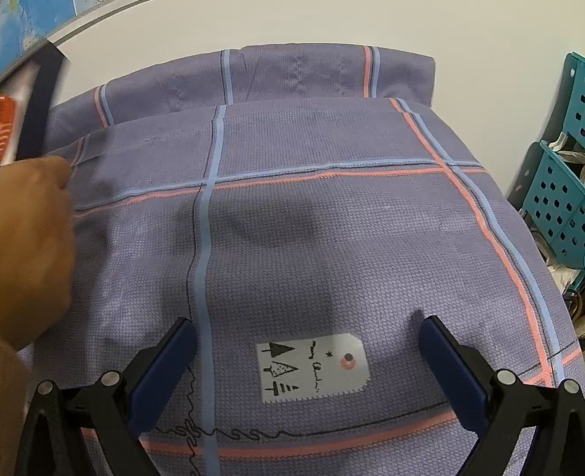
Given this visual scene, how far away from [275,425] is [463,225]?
0.471ft

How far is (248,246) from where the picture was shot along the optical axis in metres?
0.138

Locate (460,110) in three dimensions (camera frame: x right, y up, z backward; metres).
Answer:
(0.257, 0.200, -0.329)

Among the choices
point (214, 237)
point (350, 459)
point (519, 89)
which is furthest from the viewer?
point (519, 89)

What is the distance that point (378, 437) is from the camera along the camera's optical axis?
0.082m

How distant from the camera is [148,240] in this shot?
0.473ft

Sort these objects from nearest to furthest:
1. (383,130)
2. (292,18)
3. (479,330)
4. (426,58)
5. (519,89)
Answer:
(479,330) → (383,130) → (292,18) → (426,58) → (519,89)

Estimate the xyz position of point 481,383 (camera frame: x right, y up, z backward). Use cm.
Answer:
(5.5, -4.3, -5.7)

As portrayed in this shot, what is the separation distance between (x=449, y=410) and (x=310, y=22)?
0.357 meters

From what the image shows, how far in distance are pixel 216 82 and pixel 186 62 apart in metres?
0.047

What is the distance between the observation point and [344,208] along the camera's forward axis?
15.0cm

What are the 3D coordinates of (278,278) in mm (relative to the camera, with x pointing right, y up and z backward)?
(-7, -19, -127)

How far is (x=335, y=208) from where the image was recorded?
0.492 feet

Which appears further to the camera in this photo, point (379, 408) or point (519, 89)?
point (519, 89)

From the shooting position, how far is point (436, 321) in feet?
0.311

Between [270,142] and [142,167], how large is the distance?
10.4cm

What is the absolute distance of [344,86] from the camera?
0.283 metres

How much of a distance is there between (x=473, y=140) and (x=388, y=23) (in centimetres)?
25.3

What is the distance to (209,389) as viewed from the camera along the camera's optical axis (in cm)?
9.8

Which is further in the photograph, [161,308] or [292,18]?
[292,18]

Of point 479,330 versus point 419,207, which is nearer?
point 479,330

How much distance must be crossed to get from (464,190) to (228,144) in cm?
17.3

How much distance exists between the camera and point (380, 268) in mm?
127
